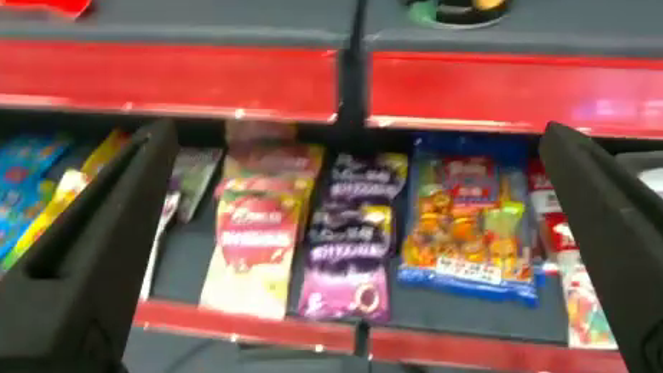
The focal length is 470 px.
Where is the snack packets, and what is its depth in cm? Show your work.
Position in the image: (342, 235)
Edges: (309, 229), (393, 240)
Span in the image = sqrt((393 - 309)^2 + (240 - 229)^2) = 85 px
Actual span ≈ 11.3 cm
Depth = focal length * actual span / span in the image = 470 * 11.3 / 85 = 62.5 cm
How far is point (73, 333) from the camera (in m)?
0.073
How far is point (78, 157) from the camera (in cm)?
77.8
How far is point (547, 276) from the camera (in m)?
0.579
